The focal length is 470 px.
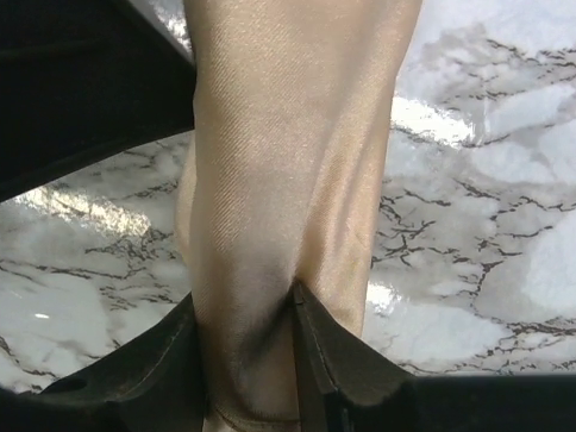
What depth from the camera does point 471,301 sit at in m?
0.167

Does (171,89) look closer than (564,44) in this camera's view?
Yes

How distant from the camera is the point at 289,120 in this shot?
105 mm

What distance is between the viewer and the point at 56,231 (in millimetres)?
145

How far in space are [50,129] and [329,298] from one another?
0.086m

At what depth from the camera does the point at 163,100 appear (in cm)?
11.4

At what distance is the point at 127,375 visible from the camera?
78 mm

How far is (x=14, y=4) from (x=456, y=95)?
4.67 inches

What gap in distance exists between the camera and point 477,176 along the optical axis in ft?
0.505

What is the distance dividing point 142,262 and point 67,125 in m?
0.064

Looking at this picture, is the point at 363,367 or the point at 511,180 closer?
the point at 363,367

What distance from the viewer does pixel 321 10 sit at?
0.335 feet

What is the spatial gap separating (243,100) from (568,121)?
11.0 centimetres

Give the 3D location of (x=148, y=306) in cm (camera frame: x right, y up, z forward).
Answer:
(-4.7, -3.1, 15.5)

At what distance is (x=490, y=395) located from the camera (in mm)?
33

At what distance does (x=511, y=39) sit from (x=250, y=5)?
0.284ft

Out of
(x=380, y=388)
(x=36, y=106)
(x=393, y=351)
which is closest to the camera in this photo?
(x=380, y=388)

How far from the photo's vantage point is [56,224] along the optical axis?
0.473 ft

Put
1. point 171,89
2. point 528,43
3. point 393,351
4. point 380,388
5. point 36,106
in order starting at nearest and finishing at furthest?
point 380,388 → point 36,106 → point 171,89 → point 528,43 → point 393,351

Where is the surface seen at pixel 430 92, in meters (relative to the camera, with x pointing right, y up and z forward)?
(0.043, 0.038, 0.145)

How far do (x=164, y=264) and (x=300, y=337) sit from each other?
0.210 feet

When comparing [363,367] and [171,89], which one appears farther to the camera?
[171,89]

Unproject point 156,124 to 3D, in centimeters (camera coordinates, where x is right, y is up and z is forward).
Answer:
(-3.2, 2.2, 11.4)
